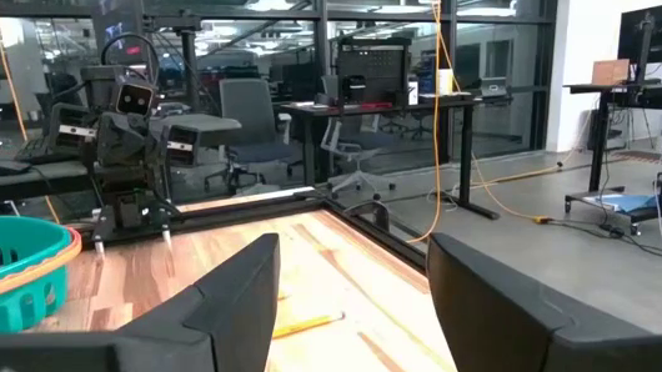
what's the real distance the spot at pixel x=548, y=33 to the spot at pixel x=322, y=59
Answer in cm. roughly 283 cm
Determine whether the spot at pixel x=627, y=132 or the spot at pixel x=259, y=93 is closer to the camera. the spot at pixel x=259, y=93
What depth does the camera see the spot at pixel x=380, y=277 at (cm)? roughly 55 cm
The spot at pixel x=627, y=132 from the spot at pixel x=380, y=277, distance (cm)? roughly 450 cm
